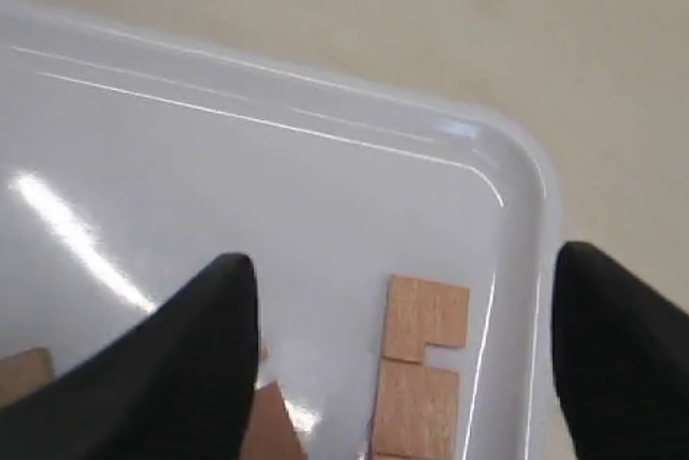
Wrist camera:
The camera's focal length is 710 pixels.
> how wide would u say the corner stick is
I'd say 1.0 inches.
